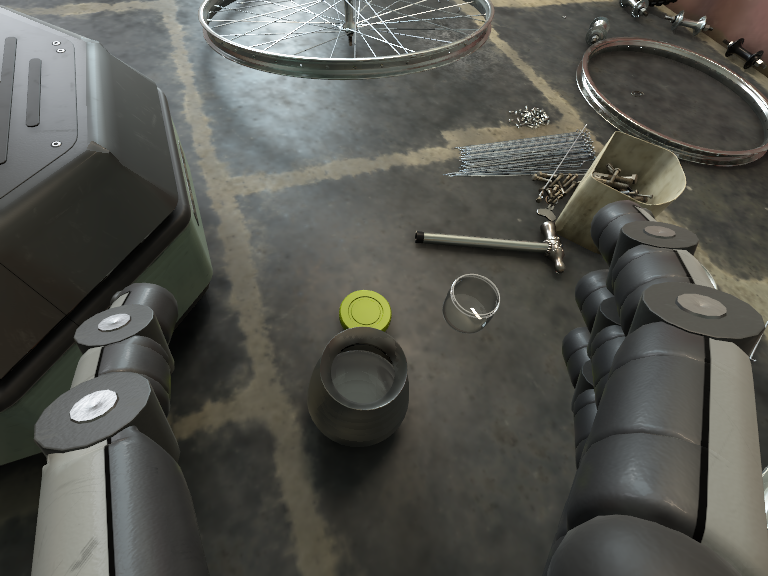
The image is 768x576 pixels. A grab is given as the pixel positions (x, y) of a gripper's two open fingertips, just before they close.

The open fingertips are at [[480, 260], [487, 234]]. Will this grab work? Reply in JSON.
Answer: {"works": true}

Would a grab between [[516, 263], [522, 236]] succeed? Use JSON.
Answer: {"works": true}

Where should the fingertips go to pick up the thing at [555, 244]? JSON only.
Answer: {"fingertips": [[492, 235], [493, 260]]}

